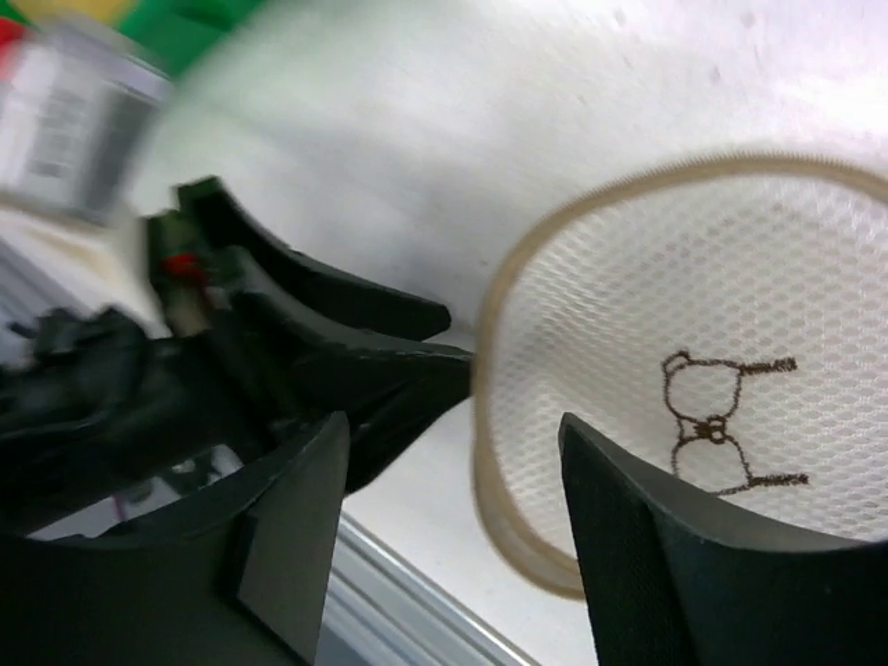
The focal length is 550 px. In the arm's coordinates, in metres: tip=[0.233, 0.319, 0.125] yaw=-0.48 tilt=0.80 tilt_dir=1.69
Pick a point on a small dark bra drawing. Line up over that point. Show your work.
Small dark bra drawing: at (695, 382)
Going straight down, the gripper lands at: (525, 362)
Error right in the picture ~ 0.055 m
Error up in the picture ~ 0.000 m
Picture right, in the arm's axes = (cos(yaw), sin(yaw)) = (cos(-0.48), sin(-0.48)) = (0.887, -0.462)
Picture up, in the arm's axes = (-sin(yaw), cos(yaw)) = (0.462, 0.887)
Move = error right * picture right + error up * picture up = 0.055 * (0.887, -0.462) + 0.000 * (0.462, 0.887) = (0.049, -0.025) m
Goal = tip + move = (0.233, 0.319) + (0.049, -0.025) = (0.282, 0.294) m
Distance to move = sqrt(0.049**2 + (-0.025)**2) = 0.055 m
Lined up before the move (within 0.02 m)? 0.055 >= 0.02, so no
